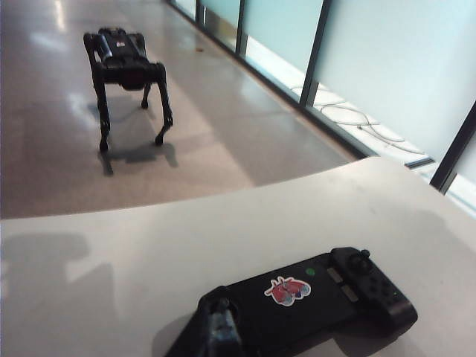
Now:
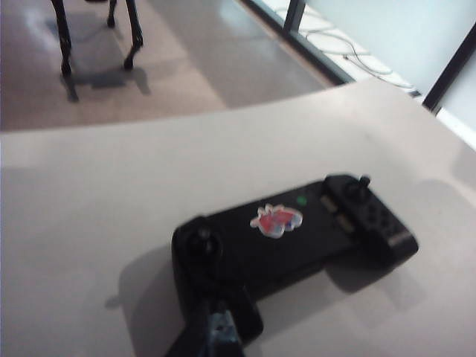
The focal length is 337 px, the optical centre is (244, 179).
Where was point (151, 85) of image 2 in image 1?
[178, 158]
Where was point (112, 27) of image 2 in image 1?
[145, 108]
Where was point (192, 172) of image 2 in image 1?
[214, 246]
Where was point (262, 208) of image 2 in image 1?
[275, 279]
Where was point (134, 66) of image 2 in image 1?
[164, 142]
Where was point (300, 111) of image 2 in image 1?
[310, 189]
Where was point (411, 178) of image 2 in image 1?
[414, 250]
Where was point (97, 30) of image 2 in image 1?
[132, 111]
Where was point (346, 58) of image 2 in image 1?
[360, 128]
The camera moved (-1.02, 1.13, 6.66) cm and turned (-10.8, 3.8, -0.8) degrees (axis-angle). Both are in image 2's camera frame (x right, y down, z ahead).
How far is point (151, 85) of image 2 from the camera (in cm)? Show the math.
In image 1: (178, 158)
Lens distortion: small
With the camera's turn undone = (178, 158) rotated by (10.8, -3.8, 0.8) degrees = (153, 91)
Disparity in y = 91 - 85 = 6 px, too small to triangulate
Estimated depth ~ 169.1 cm
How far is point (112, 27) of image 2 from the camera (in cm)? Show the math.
In image 1: (145, 108)
Lens distortion: small
With the camera's turn undone = (145, 108) rotated by (10.8, -3.8, 0.8) degrees = (115, 34)
Disparity in y = 34 - 27 = 7 px, too small to triangulate
Estimated depth ~ 202.3 cm
